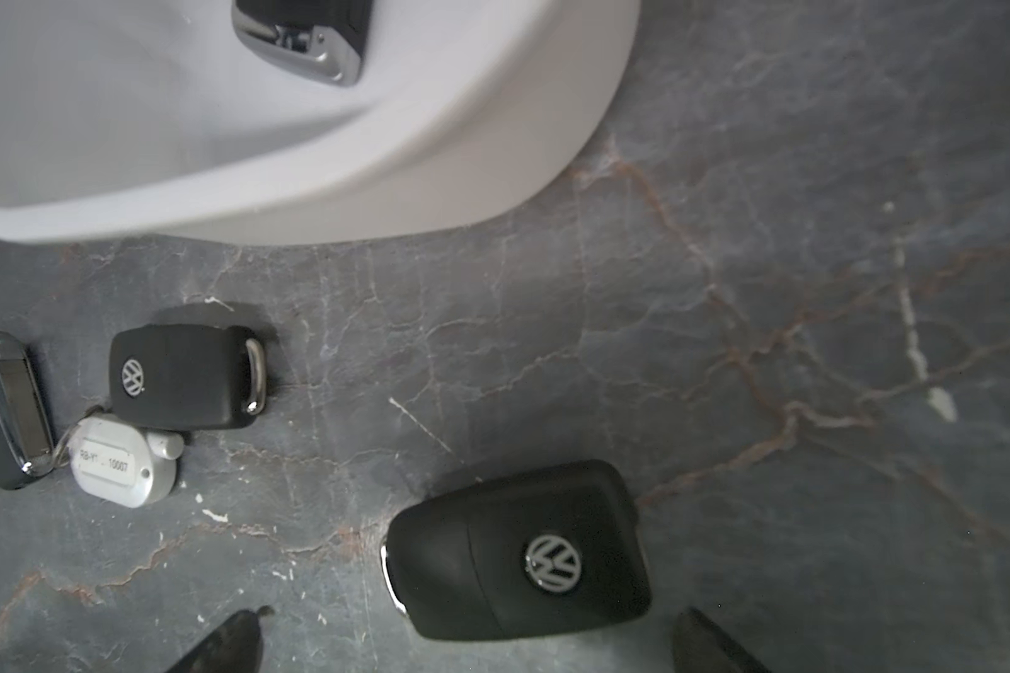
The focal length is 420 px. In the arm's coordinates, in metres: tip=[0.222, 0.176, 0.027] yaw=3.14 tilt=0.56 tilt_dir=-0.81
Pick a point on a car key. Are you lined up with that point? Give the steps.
Car key: at (522, 557)
Spot straight below the gripper: (481, 602)
Gap right in the picture ≈ 0.010 m
Gap up in the picture ≈ 0.012 m
Picture right, in the arm's axes = (cos(yaw), sin(yaw)) = (cos(3.14), sin(3.14)) = (-1.000, 0.002)
Picture up, in the arm's axes = (-sin(yaw), cos(yaw)) = (-0.002, -1.000)
Move = gap right · picture right + gap up · picture up = 0.010 · (-1.000, 0.002) + 0.012 · (-0.002, -1.000) = (-0.010, -0.012) m
Target = tip + move = (0.222, 0.176) + (-0.010, -0.012) = (0.212, 0.164) m
Length of the move = √((-0.010)² + (-0.012)²) = 0.016 m
Lined up (within 0.02 m)? 0.016 < 0.02, so yes
